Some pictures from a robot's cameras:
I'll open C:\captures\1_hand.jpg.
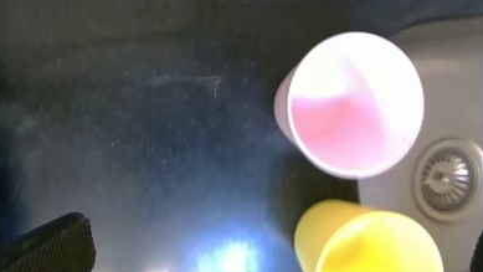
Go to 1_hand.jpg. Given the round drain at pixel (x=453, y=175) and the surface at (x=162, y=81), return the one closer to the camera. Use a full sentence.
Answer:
From the camera's viewpoint, the closer of the round drain at pixel (x=453, y=175) and the surface at (x=162, y=81) is the surface at (x=162, y=81).
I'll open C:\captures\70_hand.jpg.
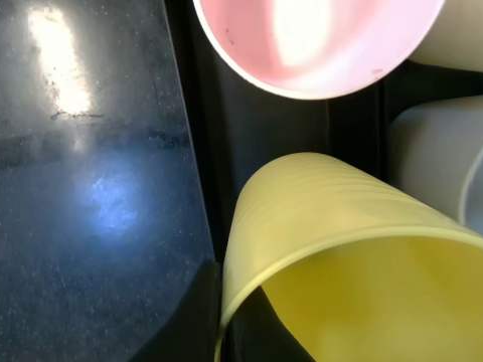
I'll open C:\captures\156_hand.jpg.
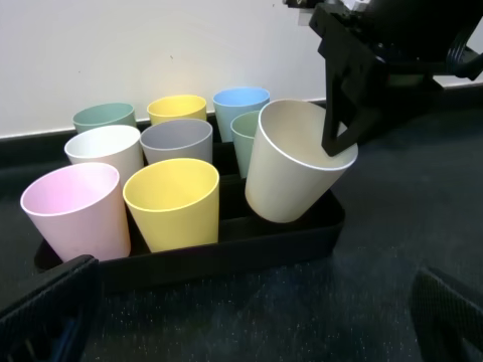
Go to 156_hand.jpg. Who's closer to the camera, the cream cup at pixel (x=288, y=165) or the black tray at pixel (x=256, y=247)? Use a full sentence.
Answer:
Depth-wise, of the cream cup at pixel (x=288, y=165) and the black tray at pixel (x=256, y=247), the nearer is the cream cup.
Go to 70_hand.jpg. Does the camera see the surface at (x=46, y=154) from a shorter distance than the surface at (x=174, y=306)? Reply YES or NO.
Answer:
NO
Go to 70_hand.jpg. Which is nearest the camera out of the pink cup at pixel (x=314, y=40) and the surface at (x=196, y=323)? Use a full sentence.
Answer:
Of the two, the pink cup at pixel (x=314, y=40) and the surface at (x=196, y=323), the one nearest the camera is the surface at (x=196, y=323).
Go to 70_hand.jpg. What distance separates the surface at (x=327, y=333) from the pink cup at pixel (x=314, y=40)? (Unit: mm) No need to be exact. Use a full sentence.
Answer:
The surface at (x=327, y=333) and the pink cup at pixel (x=314, y=40) sit about 142 mm from each other.
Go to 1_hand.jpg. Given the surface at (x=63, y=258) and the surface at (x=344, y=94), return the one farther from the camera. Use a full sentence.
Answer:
Depth comparison of the surface at (x=63, y=258) and the surface at (x=344, y=94): the farther is the surface at (x=344, y=94).
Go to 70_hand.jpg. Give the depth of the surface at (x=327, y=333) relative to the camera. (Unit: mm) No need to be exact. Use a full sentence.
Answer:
From the look of it, the surface at (x=327, y=333) is 112 mm from the camera.
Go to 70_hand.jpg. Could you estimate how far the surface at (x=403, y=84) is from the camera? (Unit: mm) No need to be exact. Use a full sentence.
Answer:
The surface at (x=403, y=84) has a depth from the camera of 180 mm.
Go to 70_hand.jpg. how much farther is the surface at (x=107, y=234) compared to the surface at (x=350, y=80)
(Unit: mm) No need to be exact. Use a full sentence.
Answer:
Along the optical axis, the surface at (x=107, y=234) is offset behind the surface at (x=350, y=80) by 86 mm.
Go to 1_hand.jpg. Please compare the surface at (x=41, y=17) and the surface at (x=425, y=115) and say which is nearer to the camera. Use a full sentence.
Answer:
Between the surface at (x=425, y=115) and the surface at (x=41, y=17), the nearer to the camera turns out to be the surface at (x=41, y=17).
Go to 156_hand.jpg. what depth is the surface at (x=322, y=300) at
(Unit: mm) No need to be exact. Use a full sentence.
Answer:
The depth of the surface at (x=322, y=300) is 259 mm.
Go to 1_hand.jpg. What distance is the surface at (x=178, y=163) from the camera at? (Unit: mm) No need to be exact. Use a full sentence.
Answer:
The estimated depth of the surface at (x=178, y=163) from the camera is 281 mm.
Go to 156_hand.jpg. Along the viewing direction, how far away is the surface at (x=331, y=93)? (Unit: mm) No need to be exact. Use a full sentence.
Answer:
The estimated depth of the surface at (x=331, y=93) from the camera is 218 mm.
